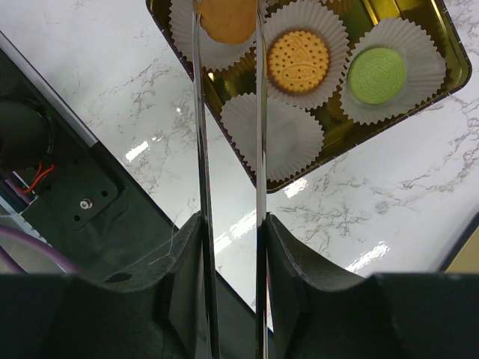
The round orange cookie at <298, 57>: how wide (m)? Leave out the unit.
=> 0.047
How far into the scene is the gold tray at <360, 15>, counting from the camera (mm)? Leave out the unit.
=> 224
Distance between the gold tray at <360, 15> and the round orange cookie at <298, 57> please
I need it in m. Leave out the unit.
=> 0.056
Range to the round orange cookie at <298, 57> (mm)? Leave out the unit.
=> 234
